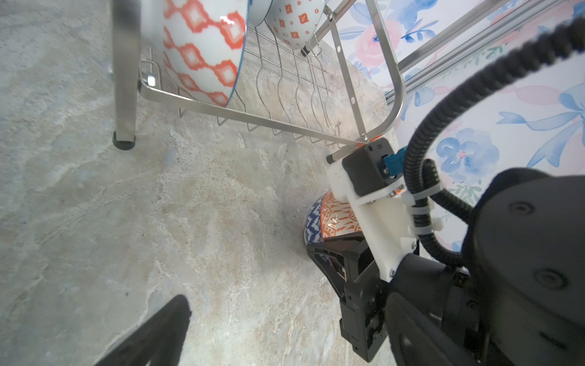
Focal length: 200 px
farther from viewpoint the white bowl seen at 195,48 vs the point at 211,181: The point at 211,181
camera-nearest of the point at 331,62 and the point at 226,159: The point at 226,159
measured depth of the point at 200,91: 148 mm
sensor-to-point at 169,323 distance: 78 mm
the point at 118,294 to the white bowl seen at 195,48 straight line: 175 mm
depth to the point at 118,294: 155 mm
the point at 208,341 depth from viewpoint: 185 mm
